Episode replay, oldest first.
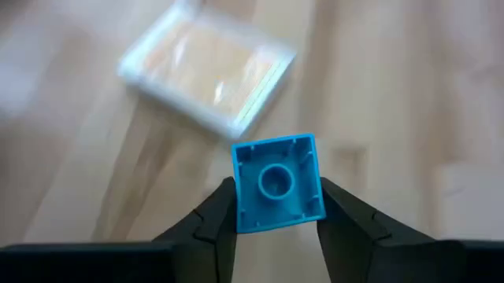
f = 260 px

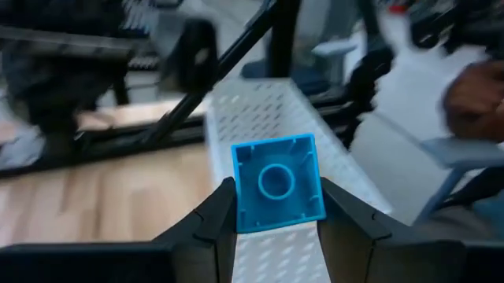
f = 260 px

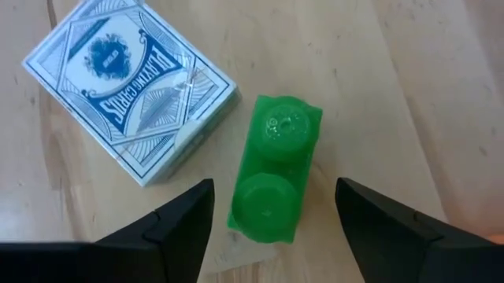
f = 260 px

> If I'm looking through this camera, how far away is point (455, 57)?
131 millimetres
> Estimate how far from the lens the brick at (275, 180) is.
92 millimetres
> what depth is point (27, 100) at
142 millimetres
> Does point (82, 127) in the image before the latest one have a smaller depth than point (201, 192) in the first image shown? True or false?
false
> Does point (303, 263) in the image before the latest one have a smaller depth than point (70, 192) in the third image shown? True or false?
false
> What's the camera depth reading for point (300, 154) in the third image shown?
95 millimetres
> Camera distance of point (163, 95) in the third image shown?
119 millimetres
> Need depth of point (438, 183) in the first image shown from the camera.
147 millimetres
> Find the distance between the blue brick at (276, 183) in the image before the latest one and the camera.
93 millimetres
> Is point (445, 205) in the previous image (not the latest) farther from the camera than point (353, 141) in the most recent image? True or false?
true
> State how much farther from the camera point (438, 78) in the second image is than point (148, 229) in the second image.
2219 millimetres
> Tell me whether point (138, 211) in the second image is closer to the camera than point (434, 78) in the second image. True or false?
true
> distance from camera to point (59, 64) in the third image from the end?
179 millimetres
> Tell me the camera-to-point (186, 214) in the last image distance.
72 millimetres
